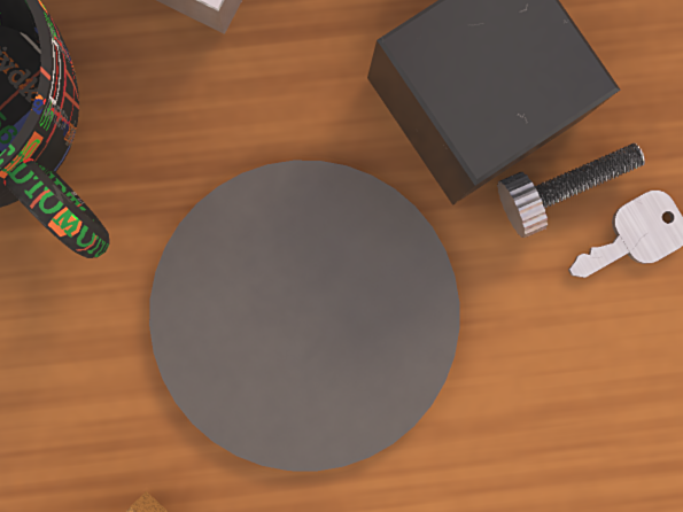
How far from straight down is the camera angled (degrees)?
4°.

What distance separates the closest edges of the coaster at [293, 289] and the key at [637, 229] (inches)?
1.4 in.

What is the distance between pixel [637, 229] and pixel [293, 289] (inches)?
4.3 in.

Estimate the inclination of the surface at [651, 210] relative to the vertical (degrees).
90°.

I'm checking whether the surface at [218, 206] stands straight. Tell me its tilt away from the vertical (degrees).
90°.

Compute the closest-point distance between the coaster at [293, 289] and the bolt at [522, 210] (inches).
0.9 in.

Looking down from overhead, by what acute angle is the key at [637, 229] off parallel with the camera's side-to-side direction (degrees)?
29°.

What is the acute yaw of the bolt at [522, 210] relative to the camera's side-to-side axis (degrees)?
24°.

